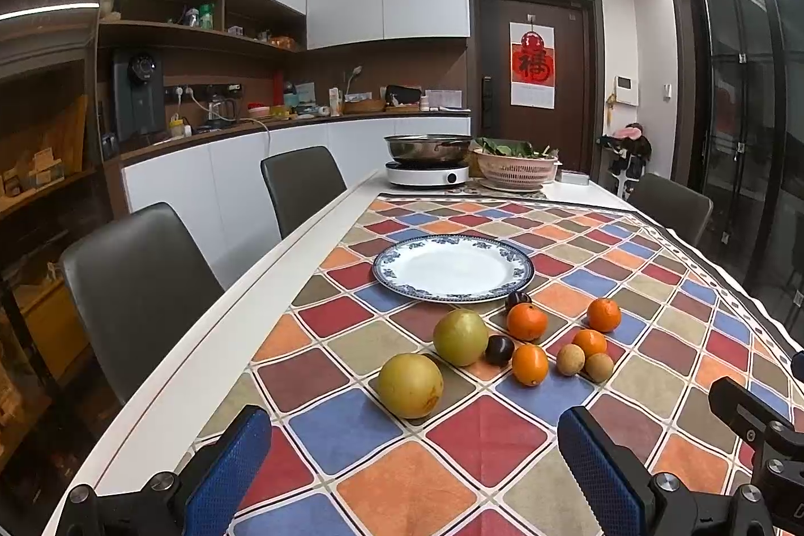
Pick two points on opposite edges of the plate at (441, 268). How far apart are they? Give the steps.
Real size ≈ 21.6 cm
Edge pixels: (374, 264), (534, 272)
Size in pixels = √((534 - 374)² + (272 - 264)²) = 160 px
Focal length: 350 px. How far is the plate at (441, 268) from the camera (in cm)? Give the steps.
Depth = focal length · real size / size in pixels = 350 · 21.6 / 160 = 47.3 cm
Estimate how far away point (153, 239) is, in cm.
64.2
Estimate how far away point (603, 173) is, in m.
2.08
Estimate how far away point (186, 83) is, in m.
1.11
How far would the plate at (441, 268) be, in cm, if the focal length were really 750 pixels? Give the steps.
Depth = focal length · real size / size in pixels = 750 · 21.6 / 160 = 101.3 cm
